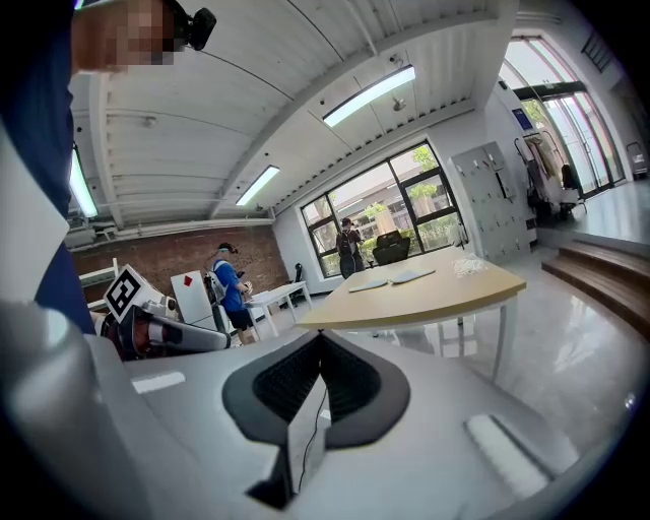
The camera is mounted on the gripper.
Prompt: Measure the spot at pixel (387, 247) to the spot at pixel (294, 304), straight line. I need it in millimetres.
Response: 2992 millimetres

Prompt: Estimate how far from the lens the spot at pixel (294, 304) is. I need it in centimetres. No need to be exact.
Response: 390 centimetres

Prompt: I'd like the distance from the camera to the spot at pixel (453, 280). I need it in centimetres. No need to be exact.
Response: 54 centimetres

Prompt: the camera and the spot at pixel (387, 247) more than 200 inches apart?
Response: No

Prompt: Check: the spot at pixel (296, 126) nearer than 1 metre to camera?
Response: No

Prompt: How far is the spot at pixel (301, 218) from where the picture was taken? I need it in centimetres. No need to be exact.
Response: 405 centimetres

